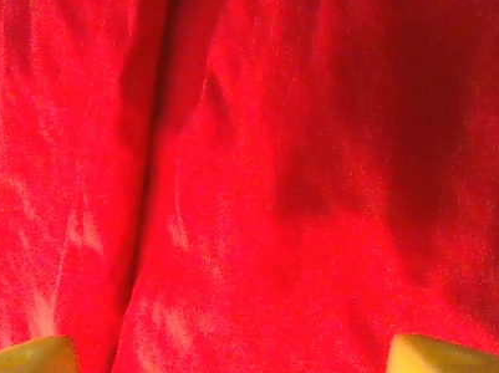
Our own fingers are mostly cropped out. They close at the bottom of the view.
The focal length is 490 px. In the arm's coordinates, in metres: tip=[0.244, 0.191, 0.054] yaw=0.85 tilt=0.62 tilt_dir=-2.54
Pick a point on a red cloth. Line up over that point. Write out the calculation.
Red cloth: pixel (285, 122)
Going straight down, the gripper lands at: (306, 287)
Offset right in the image ≈ -0.005 m
Offset up in the image ≈ 0.041 m
Image right, in the arm's axes = (cos(yaw), sin(yaw)) = (cos(0.85), sin(0.85)) = (0.660, 0.751)
Image up, in the arm's axes = (-sin(yaw), cos(yaw)) = (-0.751, 0.660)
Move = offset right · image right + offset up · image up = -0.005 · (0.660, 0.751) + 0.041 · (-0.751, 0.660) = (-0.034, 0.023) m
Target = tip + move = (0.244, 0.191) + (-0.034, 0.023) = (0.210, 0.214) m
Length of the move = √((-0.034)² + 0.023²) = 0.041 m
Lined up to begin with (within 0.02 m)? 0.041 ≥ 0.02, so no
